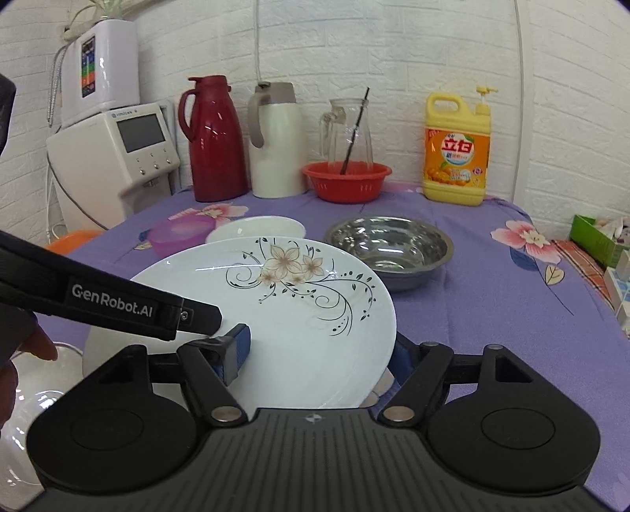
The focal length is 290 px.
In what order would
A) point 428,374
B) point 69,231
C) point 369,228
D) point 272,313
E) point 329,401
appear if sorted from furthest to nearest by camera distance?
point 69,231, point 369,228, point 272,313, point 329,401, point 428,374

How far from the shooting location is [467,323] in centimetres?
25.1

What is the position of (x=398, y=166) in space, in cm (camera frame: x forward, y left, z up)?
(67.8, -20.4, 22.1)

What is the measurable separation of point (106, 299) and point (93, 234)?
87.5 cm

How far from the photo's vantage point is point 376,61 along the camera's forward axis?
569mm

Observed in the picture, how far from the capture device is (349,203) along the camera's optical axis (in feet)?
1.888

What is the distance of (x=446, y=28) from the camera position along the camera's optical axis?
480 mm

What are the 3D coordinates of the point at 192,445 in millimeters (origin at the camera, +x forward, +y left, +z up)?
(44, 23, -36)

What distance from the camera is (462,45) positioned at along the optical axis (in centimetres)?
49.1

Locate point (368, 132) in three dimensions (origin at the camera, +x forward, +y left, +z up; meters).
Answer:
(0.541, -0.106, 0.247)

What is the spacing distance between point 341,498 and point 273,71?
0.793m

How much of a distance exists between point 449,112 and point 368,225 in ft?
1.178

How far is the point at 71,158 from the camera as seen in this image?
0.613m

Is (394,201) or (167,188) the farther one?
(167,188)

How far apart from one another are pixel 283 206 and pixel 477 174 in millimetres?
408

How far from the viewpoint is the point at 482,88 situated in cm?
45.8

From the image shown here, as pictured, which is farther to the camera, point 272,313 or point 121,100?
point 121,100

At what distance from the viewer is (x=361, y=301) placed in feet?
0.507

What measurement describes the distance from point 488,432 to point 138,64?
110.0 cm

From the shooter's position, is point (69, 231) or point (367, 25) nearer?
point (367, 25)

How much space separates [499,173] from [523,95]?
21.9 centimetres

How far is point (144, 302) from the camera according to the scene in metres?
0.098

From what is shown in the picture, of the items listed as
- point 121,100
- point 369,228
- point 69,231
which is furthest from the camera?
point 69,231
